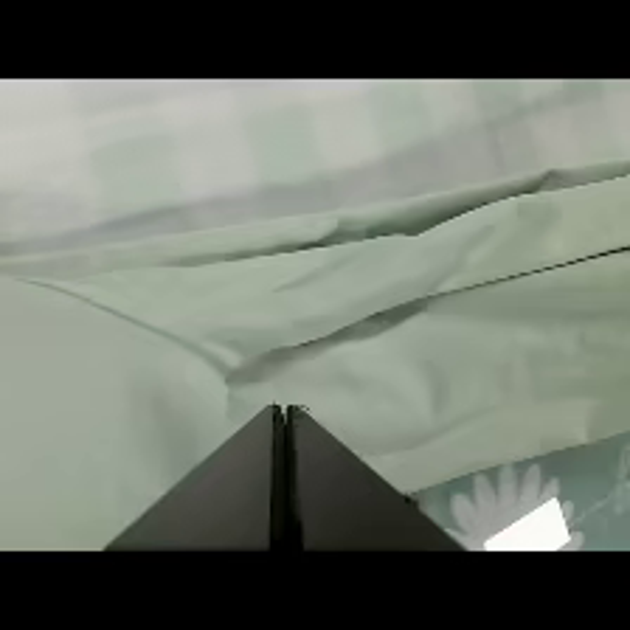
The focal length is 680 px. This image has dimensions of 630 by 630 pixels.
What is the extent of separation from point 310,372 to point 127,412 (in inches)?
3.72

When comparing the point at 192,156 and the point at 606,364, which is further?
the point at 606,364

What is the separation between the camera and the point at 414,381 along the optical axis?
1.207ft

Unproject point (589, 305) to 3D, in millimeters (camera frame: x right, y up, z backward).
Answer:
(189, 13, -432)

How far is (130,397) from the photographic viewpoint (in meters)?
0.296

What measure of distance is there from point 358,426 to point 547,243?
0.598ft

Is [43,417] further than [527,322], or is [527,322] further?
[527,322]

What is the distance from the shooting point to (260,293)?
0.332 meters

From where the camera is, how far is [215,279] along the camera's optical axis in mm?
322

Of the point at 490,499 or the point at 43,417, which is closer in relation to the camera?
the point at 43,417

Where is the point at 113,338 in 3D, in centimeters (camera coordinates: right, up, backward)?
(-7.9, -0.6, -29.6)

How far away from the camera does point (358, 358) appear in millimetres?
355

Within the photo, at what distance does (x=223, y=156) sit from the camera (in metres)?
0.328

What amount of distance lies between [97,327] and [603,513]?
33.1 centimetres

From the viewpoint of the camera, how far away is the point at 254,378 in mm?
327

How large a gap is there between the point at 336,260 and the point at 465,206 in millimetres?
101

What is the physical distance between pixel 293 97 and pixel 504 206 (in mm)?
150

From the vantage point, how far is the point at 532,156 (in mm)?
433

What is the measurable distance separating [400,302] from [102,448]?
6.94 inches

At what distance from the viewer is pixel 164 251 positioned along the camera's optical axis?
31.0 cm

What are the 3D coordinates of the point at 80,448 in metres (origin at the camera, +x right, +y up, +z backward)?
(-0.090, -0.052, -0.284)
